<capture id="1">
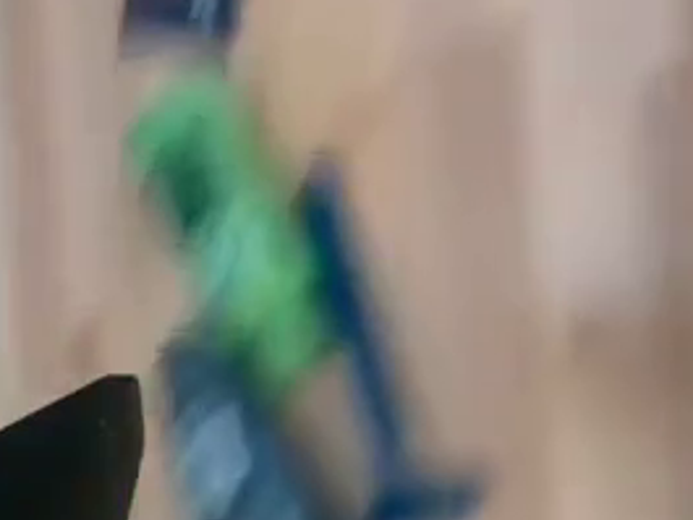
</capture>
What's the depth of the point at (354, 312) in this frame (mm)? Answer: 267 millimetres
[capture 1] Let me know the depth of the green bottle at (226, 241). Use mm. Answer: 261 millimetres
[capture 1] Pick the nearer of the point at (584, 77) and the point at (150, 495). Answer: the point at (584, 77)
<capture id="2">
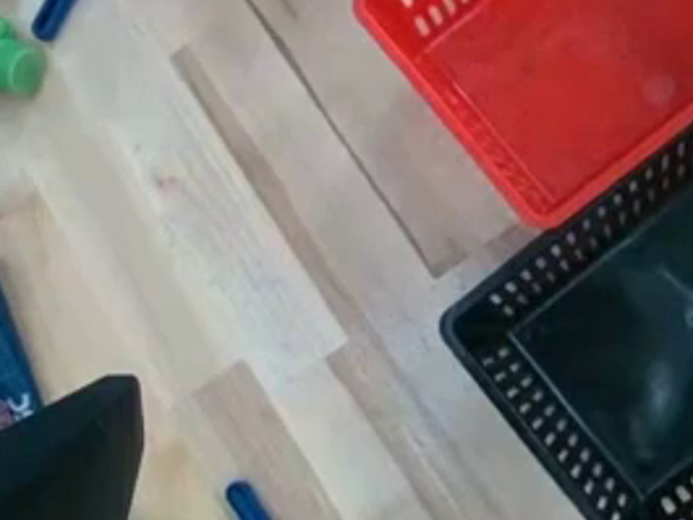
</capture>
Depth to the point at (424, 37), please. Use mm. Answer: 352 millimetres
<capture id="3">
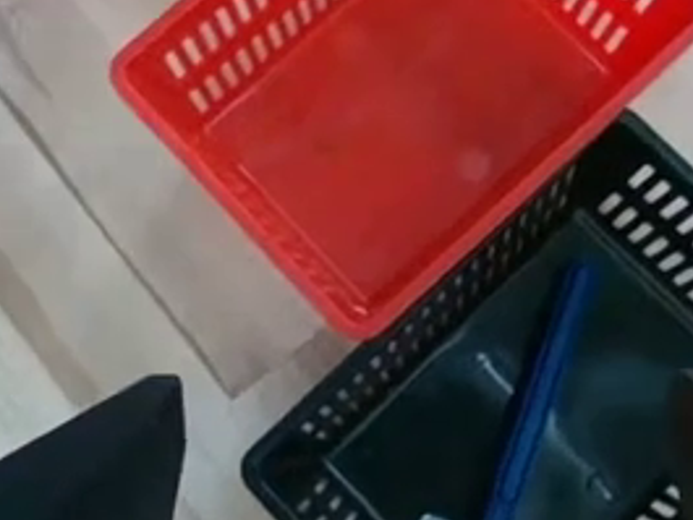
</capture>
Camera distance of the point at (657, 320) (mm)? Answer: 288 millimetres
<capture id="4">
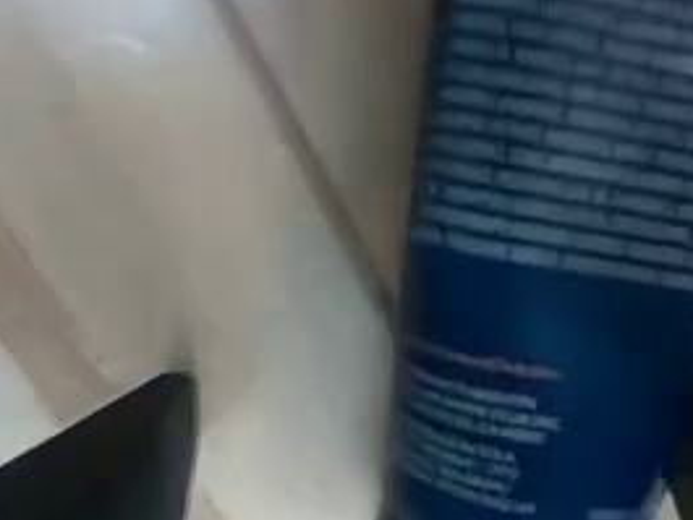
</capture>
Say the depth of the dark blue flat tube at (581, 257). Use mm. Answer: 81 millimetres
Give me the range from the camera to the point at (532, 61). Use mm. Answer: 76 millimetres
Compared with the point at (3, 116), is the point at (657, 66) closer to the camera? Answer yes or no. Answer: yes
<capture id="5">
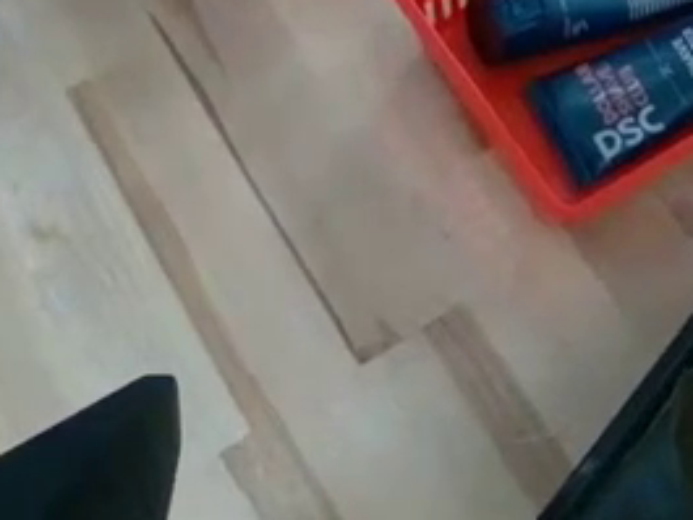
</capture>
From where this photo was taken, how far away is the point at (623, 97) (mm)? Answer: 301 millimetres
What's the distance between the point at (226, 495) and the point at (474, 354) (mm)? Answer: 98 millimetres
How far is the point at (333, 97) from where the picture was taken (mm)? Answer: 327 millimetres
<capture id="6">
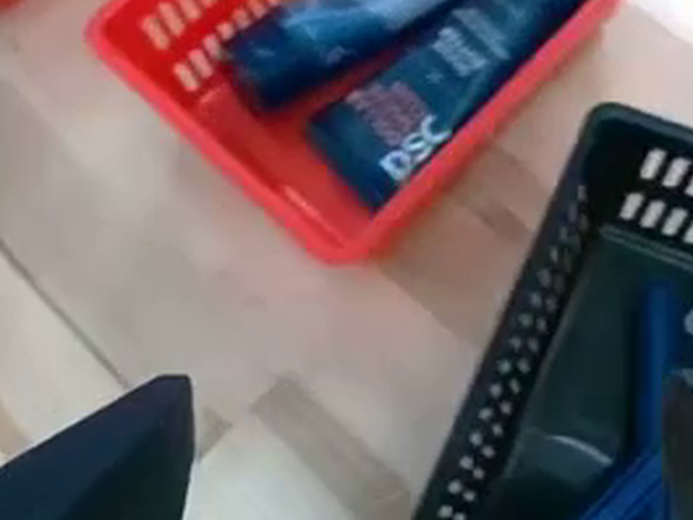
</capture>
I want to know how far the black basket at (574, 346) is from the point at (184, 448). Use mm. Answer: 186 millimetres
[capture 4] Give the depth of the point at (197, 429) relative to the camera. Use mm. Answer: 109 millimetres
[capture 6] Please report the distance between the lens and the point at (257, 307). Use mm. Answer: 286 millimetres
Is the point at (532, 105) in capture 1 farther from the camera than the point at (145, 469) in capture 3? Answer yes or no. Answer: yes
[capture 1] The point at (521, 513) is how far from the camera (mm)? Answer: 245 millimetres
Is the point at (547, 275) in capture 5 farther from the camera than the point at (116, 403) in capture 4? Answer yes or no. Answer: yes
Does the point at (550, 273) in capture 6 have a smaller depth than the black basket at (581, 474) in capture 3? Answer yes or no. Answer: yes
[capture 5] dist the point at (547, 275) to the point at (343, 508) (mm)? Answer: 107 millimetres
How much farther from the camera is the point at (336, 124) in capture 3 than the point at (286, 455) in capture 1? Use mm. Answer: 43 millimetres
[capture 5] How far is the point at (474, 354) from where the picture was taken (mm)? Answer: 295 millimetres
